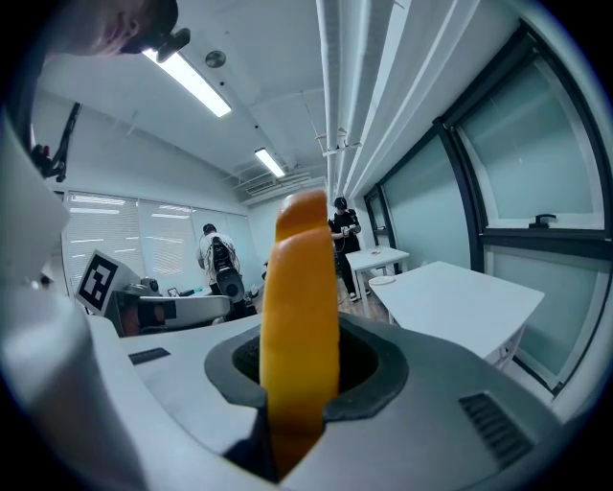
How much extra distance from the camera does pixel (389, 217) have compared with pixel (368, 263) (m)?
0.79 m
What is the distance between the camera and pixel (207, 145) (m)?
2.29 m
Estimate, in the real 3D scene, the distance from pixel (217, 212) to pixel (389, 217). (Unit: m)
3.82 m
Kindly provide the distance between pixel (380, 195) and pixel (357, 272). (Unit: m)
1.55 m
Estimate depth: pixel (319, 124). (Unit: m)
2.29 m
Looking at this photo, is pixel (357, 272) or pixel (217, 212) farther from where the picture was taken?
pixel (217, 212)
